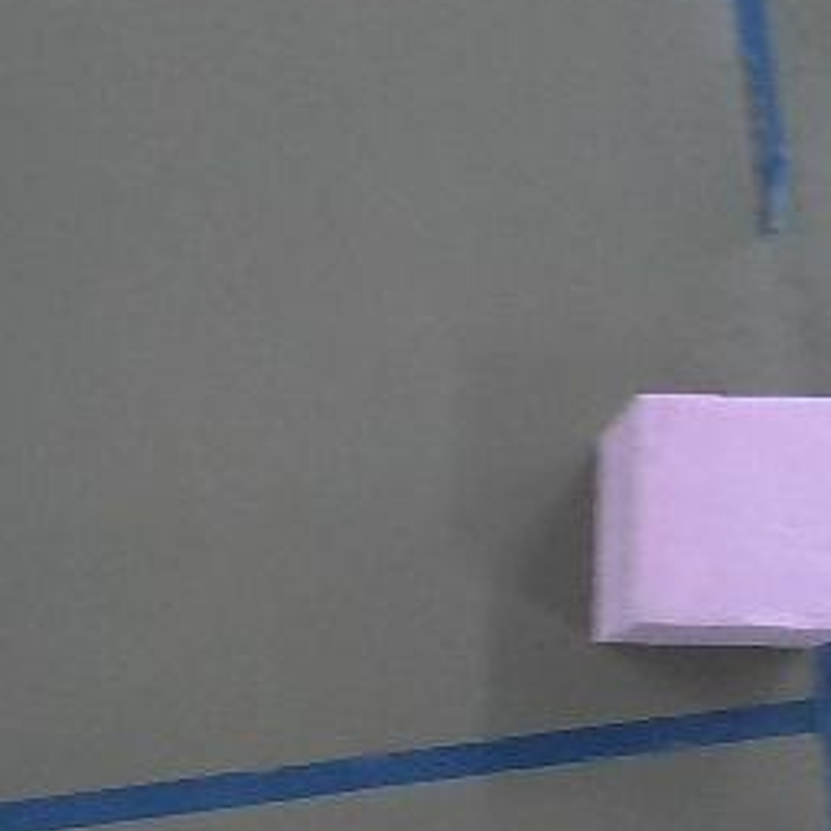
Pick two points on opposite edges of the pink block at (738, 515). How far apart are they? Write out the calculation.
Real size ≈ 5.8 cm
Edge pixels: (736, 642), (741, 398)
Size in pixels = sqrt((741 - 736)^2 + (642 - 398)^2) = 244 px
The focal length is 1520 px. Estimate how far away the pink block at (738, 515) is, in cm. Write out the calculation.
Depth = focal length * real size / size in pixels = 1520 * 5.8 / 244 = 36.1 cm
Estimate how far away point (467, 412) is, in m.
0.42
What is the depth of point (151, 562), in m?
0.41
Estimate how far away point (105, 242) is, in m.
0.41
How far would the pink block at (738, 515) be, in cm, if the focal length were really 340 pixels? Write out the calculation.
Depth = focal length * real size / size in pixels = 340 * 5.8 / 244 = 8.1 cm
